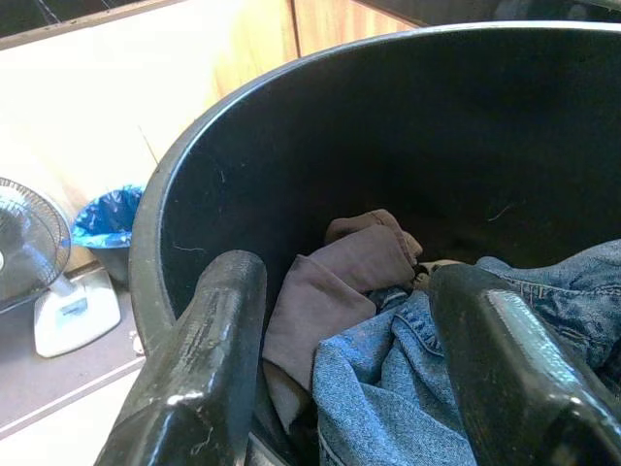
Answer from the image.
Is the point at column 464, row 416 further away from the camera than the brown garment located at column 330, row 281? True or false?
false
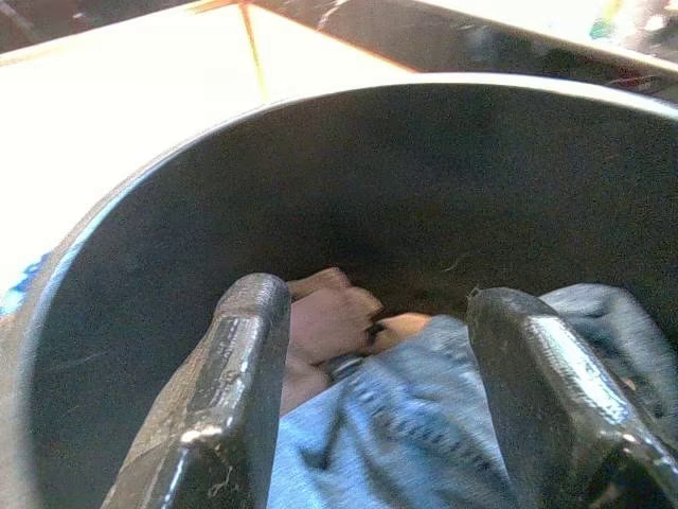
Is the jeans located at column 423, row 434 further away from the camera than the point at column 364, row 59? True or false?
false
